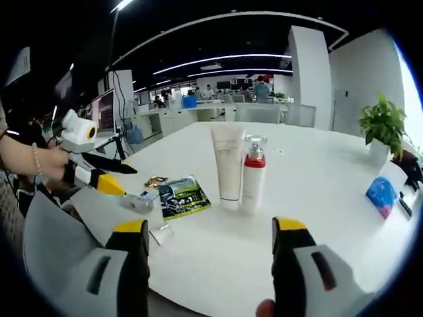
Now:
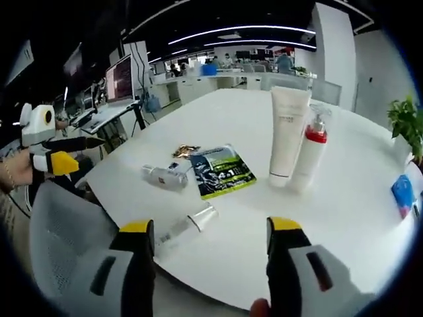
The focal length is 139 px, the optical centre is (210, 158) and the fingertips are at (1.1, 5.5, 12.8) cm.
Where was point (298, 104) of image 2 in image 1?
[233, 138]
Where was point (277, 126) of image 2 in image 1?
[218, 158]
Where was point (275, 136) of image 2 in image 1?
[218, 167]
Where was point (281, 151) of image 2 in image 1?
[225, 179]
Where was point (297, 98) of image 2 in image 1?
[232, 133]
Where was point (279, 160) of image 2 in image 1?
[225, 187]
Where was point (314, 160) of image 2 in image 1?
[257, 184]
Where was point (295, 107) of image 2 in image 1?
[231, 141]
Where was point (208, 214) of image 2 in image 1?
[166, 231]
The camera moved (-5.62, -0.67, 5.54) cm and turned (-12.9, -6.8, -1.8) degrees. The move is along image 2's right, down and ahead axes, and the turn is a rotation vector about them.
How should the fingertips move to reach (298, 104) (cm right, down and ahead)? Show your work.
In image 1: (233, 138)
Lens distortion: too large to triangulate
Depth by eye ~ 15.8 cm
Right of the camera ~ 12.5 cm
Down from the camera ~ -7.6 cm
From the fingertips = (right, down, depth) - fingertips = (12.5, -7.6, 15.8) - (1.1, 5.5, 12.8) = (11.4, -13.1, 3.0) cm
Between the fingers? no
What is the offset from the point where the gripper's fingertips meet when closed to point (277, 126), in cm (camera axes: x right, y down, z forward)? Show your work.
In image 1: (218, 158)
Lens distortion: too large to triangulate
Depth by eye ~ 18.8 cm
Right of the camera ~ 10.2 cm
Down from the camera ~ -4.8 cm
From the fingertips = (right, down, depth) - fingertips = (10.2, -4.8, 18.8) - (1.1, 5.5, 12.8) = (9.1, -10.3, 6.0) cm
Between the fingers? no
